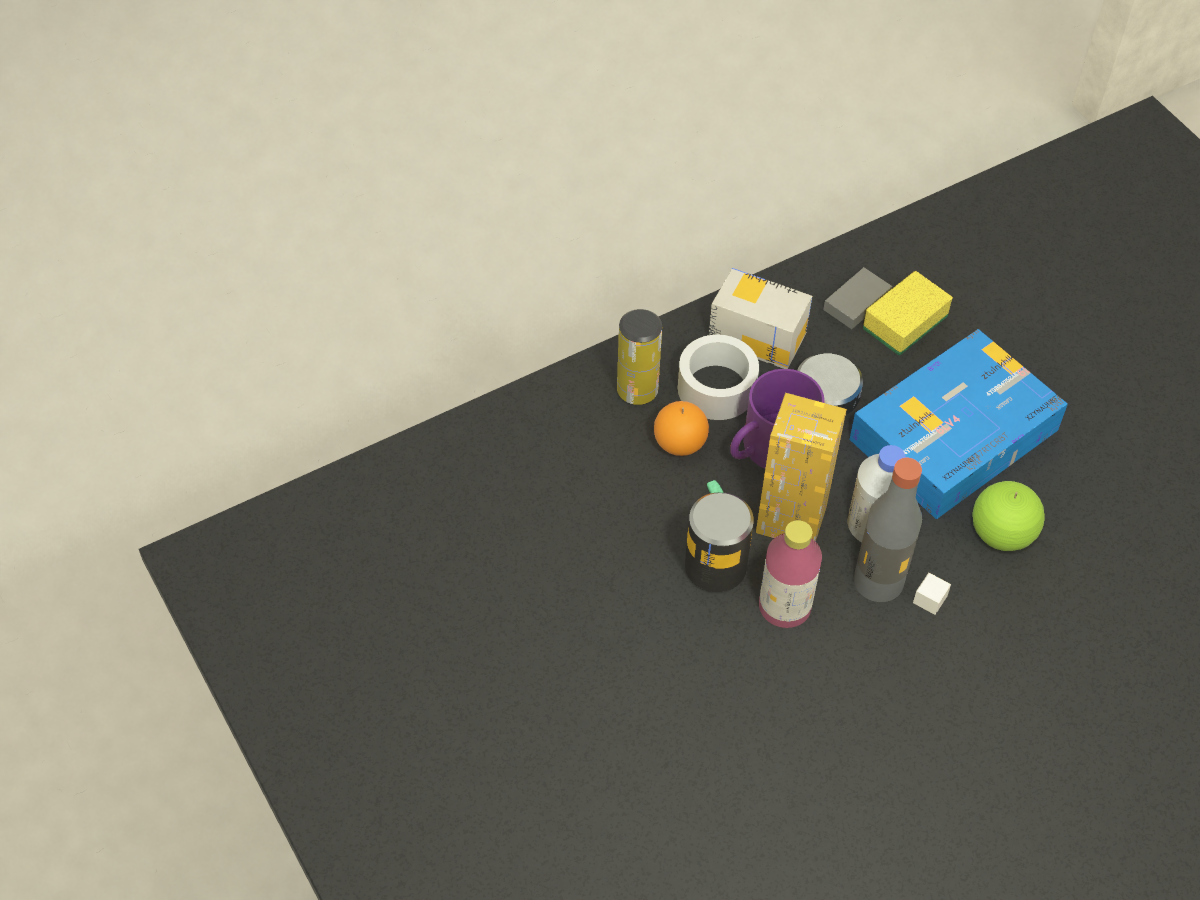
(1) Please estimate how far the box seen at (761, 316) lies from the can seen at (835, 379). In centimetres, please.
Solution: Looks like 12cm.
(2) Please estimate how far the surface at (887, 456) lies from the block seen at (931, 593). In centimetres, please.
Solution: Looks like 17cm.
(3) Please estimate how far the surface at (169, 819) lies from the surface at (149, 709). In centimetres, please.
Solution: Looks like 20cm.
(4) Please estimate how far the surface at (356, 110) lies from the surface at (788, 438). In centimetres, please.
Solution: Looks like 201cm.
